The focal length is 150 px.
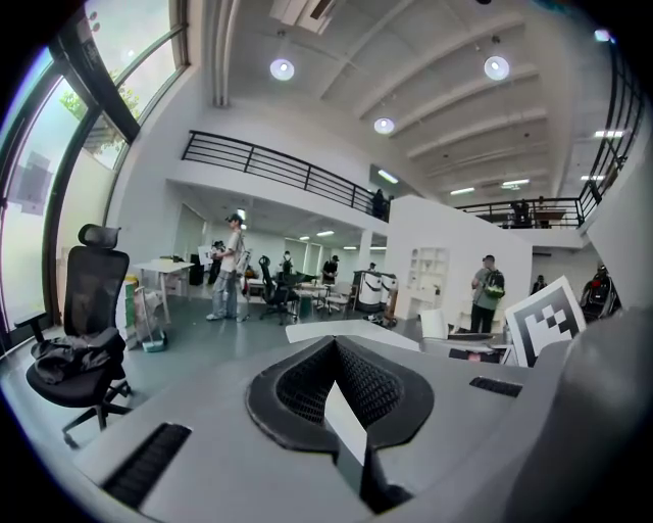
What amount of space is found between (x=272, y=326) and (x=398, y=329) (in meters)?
2.335

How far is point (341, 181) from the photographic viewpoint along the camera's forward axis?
161.69 inches

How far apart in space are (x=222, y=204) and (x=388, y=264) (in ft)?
17.968

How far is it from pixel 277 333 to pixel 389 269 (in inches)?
144.46

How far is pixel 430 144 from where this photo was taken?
4.176 meters

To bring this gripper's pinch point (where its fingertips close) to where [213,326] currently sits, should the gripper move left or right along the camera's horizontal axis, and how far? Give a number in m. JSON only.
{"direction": "left", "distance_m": 1.659}

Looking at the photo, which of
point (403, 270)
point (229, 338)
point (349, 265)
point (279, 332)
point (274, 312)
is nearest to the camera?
point (229, 338)

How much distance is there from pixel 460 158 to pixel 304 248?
7.644 metres

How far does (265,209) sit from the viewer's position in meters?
4.148

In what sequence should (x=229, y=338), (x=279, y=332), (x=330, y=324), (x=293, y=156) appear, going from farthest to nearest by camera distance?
1. (x=293, y=156)
2. (x=279, y=332)
3. (x=229, y=338)
4. (x=330, y=324)

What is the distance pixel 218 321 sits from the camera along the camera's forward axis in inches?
78.41

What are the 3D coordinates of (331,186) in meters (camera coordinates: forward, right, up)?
(3.908, 0.029, 2.007)

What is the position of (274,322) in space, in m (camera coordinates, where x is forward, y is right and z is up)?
(2.483, -0.949, -1.057)

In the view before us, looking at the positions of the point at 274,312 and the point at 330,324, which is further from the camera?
the point at 274,312

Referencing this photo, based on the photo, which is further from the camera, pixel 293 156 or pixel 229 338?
pixel 293 156

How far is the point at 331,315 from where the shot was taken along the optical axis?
3196mm

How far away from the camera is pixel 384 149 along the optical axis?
181.86 inches

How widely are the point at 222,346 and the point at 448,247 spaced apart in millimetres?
4588

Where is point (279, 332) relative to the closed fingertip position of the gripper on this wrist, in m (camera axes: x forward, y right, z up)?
(2.035, -0.775, -1.023)

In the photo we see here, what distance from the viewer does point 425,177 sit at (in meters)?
5.816

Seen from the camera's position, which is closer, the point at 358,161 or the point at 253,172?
the point at 253,172

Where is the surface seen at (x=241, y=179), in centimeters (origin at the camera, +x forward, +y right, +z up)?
(278.0, -187.1, 173.0)

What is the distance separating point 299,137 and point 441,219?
13.833ft

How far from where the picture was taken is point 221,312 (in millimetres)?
2149

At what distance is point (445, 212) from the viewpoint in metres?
3.257

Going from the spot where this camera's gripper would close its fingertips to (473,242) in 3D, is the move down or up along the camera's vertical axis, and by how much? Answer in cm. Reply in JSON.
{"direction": "up", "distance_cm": 46.6}

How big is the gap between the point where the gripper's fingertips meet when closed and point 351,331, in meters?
0.883
